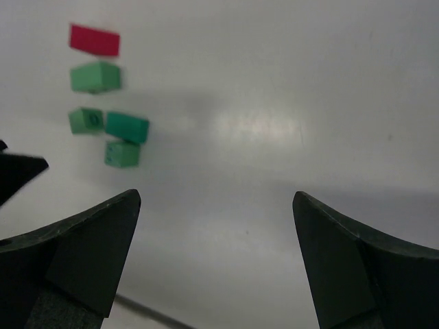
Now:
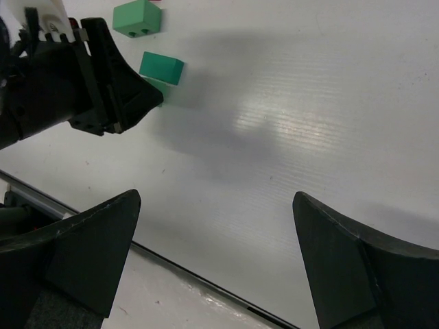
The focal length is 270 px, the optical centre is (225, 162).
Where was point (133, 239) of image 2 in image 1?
[123, 295]
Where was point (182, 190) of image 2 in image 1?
[164, 245]
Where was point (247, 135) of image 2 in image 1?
[220, 190]
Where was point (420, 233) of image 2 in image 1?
hidden
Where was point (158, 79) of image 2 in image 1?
[125, 139]
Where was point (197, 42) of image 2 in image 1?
[159, 99]
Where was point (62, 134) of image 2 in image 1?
[34, 193]
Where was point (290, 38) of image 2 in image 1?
[248, 95]
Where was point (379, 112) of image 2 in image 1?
[339, 165]
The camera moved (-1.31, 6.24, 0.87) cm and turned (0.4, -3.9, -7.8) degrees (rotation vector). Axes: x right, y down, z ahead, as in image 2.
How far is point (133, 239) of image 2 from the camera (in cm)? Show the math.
In image 1: (123, 295)
Lens distortion: small
Corrected for the turn = (123, 295) rotated by (-0.4, 3.9, 7.8) degrees = (126, 280)
Disparity in y = 280 - 239 = 41 px
Pixels from centre = 280 - 162 = 118 px
Depth = (focal length * move down - pixels from centre * move ahead) / disparity = (270 * 6.24 - 118 * 0.87) / 41 = (1684.8 - 102.66) / 41 = 1582.14 / 41 = 38.6 cm
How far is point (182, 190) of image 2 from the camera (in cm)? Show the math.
In image 1: (164, 245)
Lens distortion: small
Corrected for the turn = (164, 245) rotated by (-0.4, 3.9, 7.8) degrees = (172, 238)
Disparity in y = 238 - 190 = 48 px
Pixels from centre = 238 - 162 = 76 px
Depth = (focal length * move down - pixels from centre * move ahead) / disparity = (270 * 6.24 - 76 * 0.87) / 48 = (1684.8 - 66.12) / 48 = 1618.68 / 48 = 33.7 cm
